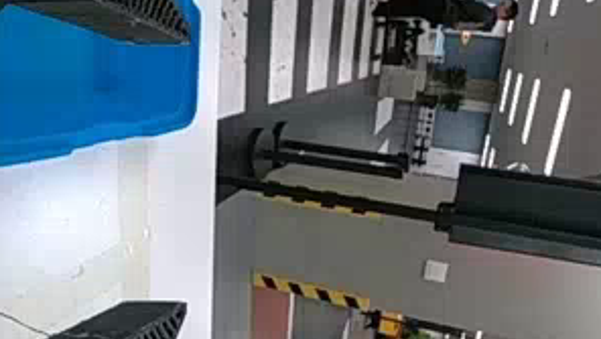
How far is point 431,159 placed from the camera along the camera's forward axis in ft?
35.449

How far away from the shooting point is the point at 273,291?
11.209ft

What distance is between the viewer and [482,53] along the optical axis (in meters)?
9.914

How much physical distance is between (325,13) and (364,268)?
6.896 ft

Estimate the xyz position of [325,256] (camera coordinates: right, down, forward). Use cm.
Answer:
(16.3, 54.6, 272.5)

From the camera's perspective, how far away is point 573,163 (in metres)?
4.902

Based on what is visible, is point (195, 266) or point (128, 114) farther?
point (195, 266)

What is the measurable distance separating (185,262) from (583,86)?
5.830m

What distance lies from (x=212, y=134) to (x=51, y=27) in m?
0.289

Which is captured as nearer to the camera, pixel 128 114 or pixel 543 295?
pixel 128 114

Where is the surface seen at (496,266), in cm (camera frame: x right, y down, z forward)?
(111.7, 55.7, 238.5)

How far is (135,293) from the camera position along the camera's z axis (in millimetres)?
547

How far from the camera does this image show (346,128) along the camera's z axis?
497.1 centimetres

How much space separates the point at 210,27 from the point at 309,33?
280.8 cm

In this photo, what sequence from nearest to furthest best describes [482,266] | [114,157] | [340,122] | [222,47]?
[114,157]
[222,47]
[482,266]
[340,122]

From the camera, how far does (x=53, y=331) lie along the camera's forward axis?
438 mm

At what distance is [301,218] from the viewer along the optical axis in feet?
8.937

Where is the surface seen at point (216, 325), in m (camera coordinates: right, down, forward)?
(-0.476, 0.899, 2.548)

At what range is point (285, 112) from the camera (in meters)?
3.107

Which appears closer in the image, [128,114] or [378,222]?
[128,114]

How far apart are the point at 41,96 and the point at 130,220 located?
0.179m

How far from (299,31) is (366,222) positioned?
1.430 metres

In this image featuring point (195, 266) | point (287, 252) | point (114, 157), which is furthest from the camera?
point (287, 252)
